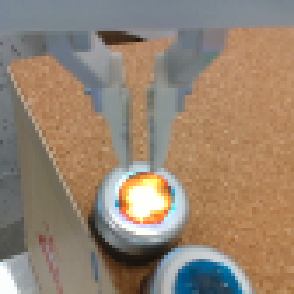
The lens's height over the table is 0.257 metres.
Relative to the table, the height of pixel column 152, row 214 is 0.041 metres.
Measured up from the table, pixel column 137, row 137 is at 0.000 metres.
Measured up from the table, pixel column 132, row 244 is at 0.030 metres.
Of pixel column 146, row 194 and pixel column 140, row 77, pixel column 146, row 194 is higher.
